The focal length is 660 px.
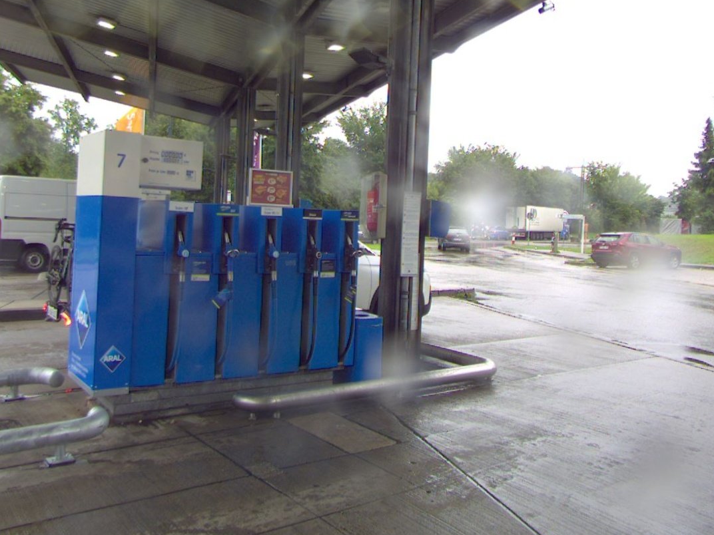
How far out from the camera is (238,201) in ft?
17.7

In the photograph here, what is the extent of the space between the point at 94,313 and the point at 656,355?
622 cm

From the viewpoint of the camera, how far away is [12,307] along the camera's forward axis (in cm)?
871

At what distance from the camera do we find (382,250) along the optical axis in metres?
6.51

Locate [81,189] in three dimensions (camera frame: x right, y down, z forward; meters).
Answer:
(-1.98, -0.53, 4.50)

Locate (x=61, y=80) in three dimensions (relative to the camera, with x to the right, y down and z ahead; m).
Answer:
(-11.00, -6.66, 23.11)

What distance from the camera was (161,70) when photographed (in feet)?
62.1

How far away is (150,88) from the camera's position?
21206 mm

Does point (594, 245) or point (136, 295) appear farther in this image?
point (594, 245)

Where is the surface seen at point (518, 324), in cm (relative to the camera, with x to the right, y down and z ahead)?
(224, 76, 958)

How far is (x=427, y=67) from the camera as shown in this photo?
6.56m

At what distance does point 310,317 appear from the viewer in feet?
18.3

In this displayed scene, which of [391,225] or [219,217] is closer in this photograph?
[219,217]

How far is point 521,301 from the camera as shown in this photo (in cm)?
1287

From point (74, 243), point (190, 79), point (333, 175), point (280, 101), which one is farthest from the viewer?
point (333, 175)

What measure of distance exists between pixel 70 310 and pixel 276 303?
159 centimetres

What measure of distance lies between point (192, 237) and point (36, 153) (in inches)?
1585

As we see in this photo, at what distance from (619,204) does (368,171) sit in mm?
82655

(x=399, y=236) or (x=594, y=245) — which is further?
(x=594, y=245)

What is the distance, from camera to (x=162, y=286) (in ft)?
15.6

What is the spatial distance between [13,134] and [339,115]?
31.3 metres

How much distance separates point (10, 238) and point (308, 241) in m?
13.4

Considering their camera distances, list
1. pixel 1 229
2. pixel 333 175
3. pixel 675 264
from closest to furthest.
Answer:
pixel 1 229, pixel 675 264, pixel 333 175
